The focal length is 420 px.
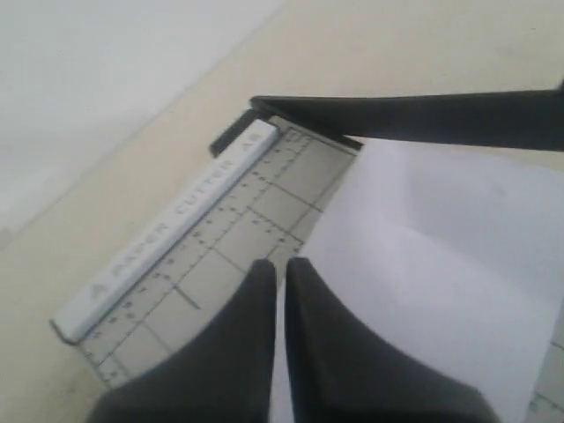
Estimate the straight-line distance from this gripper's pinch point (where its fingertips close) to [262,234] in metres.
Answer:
0.104

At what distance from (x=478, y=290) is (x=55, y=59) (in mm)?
300

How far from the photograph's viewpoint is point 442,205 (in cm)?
20.0

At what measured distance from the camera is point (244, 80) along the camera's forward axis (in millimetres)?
371

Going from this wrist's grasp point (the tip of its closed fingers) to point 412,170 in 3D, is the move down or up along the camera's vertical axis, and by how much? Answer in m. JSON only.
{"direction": "up", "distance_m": 0.040}

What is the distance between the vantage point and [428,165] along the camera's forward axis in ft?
0.709

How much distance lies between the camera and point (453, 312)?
174 millimetres

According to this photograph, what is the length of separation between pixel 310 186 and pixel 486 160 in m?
0.088

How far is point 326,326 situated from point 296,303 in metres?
0.011

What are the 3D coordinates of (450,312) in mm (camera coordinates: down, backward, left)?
(49, -175, -71)

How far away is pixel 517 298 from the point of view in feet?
0.555

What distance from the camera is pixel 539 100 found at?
0.486 feet

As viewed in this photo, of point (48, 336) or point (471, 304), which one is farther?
point (48, 336)

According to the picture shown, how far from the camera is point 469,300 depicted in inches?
6.88

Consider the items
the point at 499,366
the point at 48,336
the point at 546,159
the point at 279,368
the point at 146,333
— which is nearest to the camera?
the point at 279,368

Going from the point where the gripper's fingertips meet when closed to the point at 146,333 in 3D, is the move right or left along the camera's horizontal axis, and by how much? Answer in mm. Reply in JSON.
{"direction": "left", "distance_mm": 63}

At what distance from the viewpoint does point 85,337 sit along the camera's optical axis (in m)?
0.217

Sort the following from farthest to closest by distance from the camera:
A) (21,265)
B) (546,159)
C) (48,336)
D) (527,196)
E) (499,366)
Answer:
(21,265)
(48,336)
(546,159)
(527,196)
(499,366)

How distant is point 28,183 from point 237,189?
18.6cm

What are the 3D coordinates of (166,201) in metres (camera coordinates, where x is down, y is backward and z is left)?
(0.006, -0.311, 0.080)

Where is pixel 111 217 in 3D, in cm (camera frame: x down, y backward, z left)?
(1.8, -31.6, 12.2)

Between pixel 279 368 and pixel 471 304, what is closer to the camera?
pixel 279 368

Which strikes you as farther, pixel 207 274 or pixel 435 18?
pixel 435 18

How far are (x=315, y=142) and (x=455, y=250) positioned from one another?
4.02 inches

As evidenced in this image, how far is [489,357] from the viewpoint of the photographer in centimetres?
16.2

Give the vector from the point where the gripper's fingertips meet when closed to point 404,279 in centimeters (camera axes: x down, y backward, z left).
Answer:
(1.0, -6.6, -5.7)

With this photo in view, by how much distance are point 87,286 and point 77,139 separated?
0.516 feet
